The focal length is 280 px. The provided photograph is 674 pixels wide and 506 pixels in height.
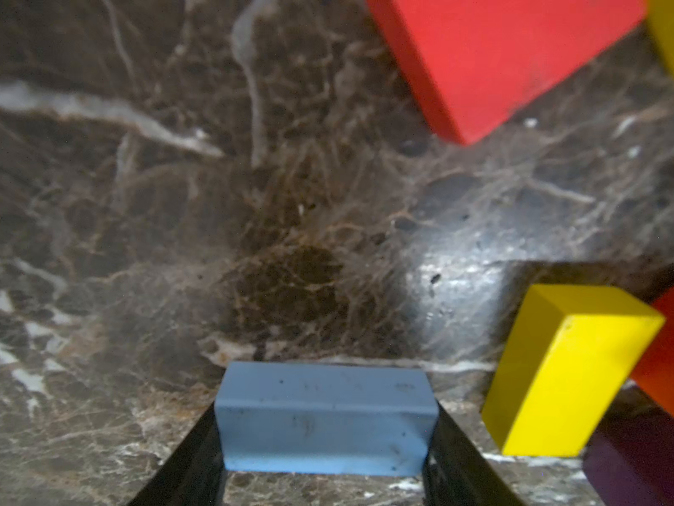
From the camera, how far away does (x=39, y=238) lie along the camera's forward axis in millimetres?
68

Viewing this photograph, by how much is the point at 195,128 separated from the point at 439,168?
0.054 meters

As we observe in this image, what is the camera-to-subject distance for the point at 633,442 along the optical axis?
0.095 metres

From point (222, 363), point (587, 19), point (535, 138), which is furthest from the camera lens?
point (222, 363)

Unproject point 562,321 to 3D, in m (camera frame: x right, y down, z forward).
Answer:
(0.052, 0.015, 0.068)

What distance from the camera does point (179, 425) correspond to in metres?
0.098

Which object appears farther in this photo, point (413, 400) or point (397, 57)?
point (413, 400)

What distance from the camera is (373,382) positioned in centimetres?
8.2

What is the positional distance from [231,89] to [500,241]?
0.071 metres

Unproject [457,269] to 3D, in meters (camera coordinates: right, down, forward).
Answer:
(0.031, 0.004, 0.076)

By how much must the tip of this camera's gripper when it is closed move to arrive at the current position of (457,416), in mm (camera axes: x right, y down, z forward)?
(46, 3, 5)

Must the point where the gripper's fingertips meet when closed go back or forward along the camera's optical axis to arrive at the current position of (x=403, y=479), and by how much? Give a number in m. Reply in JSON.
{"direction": "forward", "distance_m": 0.020}

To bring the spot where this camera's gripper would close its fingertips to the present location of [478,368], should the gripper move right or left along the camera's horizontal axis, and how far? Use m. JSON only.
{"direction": "right", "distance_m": 0.048}

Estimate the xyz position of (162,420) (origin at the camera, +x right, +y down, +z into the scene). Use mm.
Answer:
(-62, 55, 97)

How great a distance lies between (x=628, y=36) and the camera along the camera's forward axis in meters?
0.056

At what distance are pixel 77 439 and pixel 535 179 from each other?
167mm

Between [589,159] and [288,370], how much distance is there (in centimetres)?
8.9

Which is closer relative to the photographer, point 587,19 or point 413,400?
point 587,19

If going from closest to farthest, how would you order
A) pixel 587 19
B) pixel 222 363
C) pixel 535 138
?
pixel 587 19 < pixel 535 138 < pixel 222 363

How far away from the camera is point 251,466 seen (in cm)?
8.4

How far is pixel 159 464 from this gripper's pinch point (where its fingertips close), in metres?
0.072

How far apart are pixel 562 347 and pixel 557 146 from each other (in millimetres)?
44

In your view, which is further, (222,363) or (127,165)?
(222,363)

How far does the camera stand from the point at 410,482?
117 millimetres

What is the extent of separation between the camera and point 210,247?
7.1 cm

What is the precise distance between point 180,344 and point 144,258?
27 mm

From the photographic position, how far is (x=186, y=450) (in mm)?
68
